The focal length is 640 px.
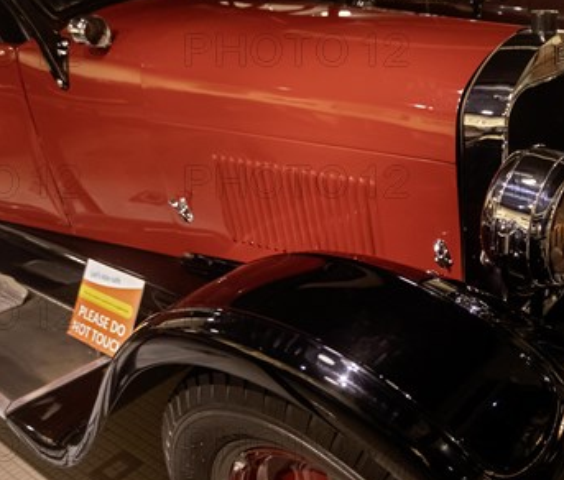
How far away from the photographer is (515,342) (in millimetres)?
1166

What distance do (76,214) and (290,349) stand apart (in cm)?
138

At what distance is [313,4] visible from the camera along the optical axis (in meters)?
2.10

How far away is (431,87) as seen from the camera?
4.47 feet

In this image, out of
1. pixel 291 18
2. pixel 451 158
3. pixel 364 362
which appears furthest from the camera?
pixel 291 18

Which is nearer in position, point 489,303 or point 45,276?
point 489,303

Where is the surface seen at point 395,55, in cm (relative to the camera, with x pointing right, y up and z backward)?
(27, 44, -148)

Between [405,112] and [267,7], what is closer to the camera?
[405,112]

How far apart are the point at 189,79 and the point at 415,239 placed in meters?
0.74

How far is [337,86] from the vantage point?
58.9 inches

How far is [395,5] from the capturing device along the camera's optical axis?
4.12 m

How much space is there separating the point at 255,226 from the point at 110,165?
0.54 meters

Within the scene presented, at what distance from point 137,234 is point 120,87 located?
50 centimetres

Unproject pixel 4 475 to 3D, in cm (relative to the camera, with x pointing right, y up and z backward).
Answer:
(-87, -74, -221)

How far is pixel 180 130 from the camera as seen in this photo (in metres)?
1.78

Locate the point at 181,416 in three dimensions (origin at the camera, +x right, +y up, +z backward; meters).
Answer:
(-0.20, -0.36, -1.39)

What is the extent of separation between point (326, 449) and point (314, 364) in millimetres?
162

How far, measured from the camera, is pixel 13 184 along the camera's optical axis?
2391 millimetres

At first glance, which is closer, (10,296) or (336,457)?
(336,457)

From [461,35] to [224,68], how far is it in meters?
0.61

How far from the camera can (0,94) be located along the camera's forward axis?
217cm

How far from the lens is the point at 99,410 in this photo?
1.51 metres

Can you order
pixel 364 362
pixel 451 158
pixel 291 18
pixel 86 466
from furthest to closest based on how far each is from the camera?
1. pixel 86 466
2. pixel 291 18
3. pixel 451 158
4. pixel 364 362
